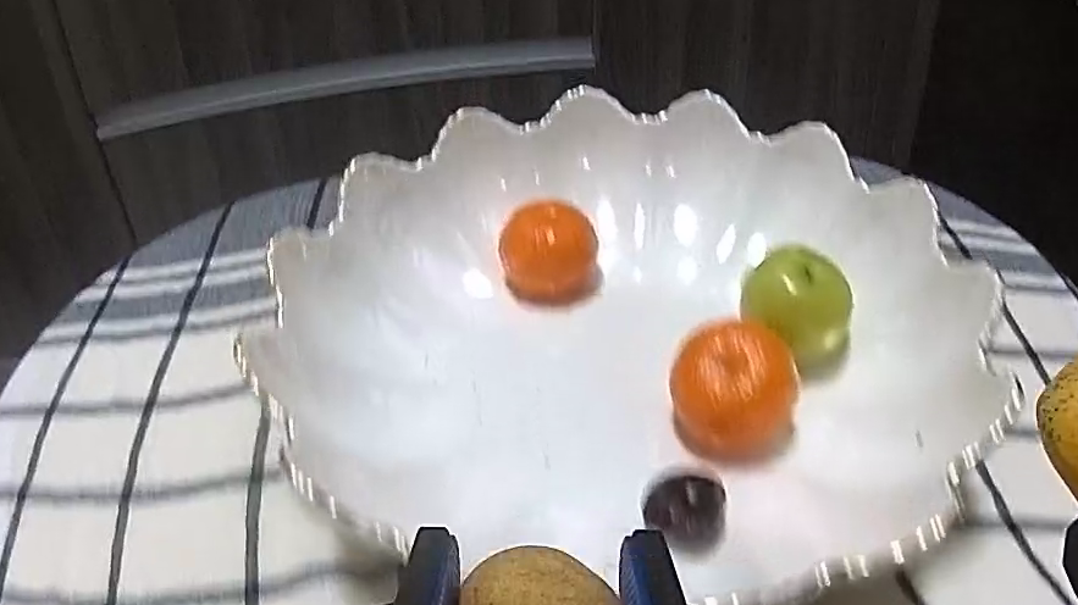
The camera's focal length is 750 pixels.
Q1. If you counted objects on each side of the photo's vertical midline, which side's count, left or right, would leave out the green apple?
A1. Left

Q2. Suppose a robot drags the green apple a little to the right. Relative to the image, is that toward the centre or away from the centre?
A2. Away from the centre

